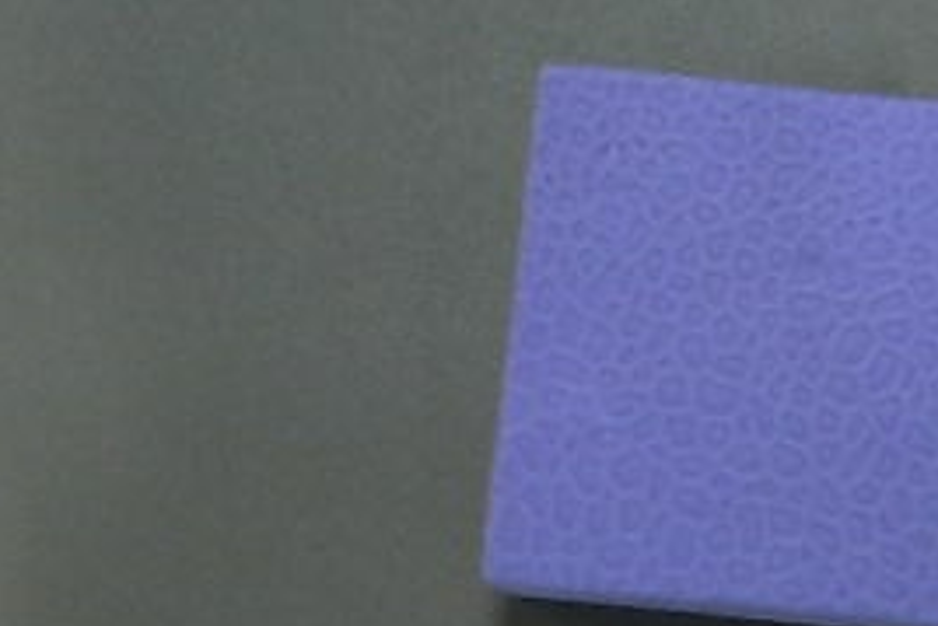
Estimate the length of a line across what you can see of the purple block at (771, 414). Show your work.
Physical size: about 6.1 cm
Edge pixels: (752, 613), (803, 91)
Size in the image = sqrt((803 - 752)^2 + (613 - 91)^2) = 524 px
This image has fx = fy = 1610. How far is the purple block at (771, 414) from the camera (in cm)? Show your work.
Depth = focal length * physical size / size in the image = 1610 * 6.1 / 524 = 18.7 cm
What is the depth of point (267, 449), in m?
0.24
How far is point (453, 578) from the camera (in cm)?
24.0
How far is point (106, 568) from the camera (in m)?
0.24
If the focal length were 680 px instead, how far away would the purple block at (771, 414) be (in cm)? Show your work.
Depth = focal length * physical size / size in the image = 680 * 6.1 / 524 = 7.9 cm
